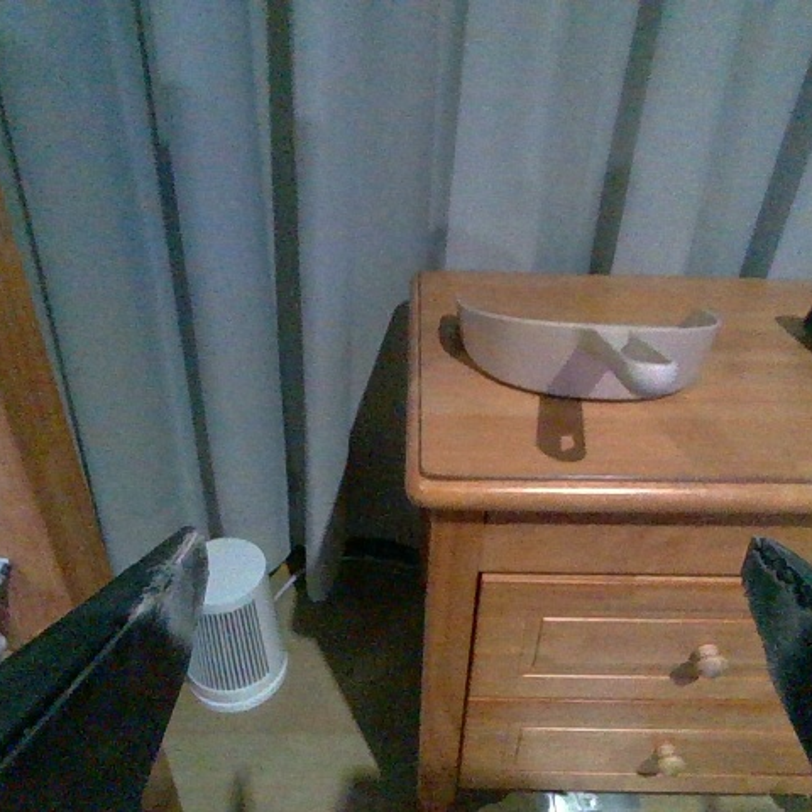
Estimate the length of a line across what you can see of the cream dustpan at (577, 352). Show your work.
Physical size ≈ 19.4 cm
Edge pixels: (465, 348), (704, 357)
Apparent size = sqrt((704 - 465)^2 + (357 - 348)^2) = 239 px
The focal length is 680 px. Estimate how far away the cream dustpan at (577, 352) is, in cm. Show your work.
Depth = focal length * physical size / apparent size = 680 * 19.4 / 239 = 55.2 cm
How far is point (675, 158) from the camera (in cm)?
69.3
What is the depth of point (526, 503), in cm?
46.1
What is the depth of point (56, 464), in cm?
40.4
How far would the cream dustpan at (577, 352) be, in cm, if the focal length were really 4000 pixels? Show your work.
Depth = focal length * physical size / apparent size = 4000 * 19.4 / 239 = 324.7 cm
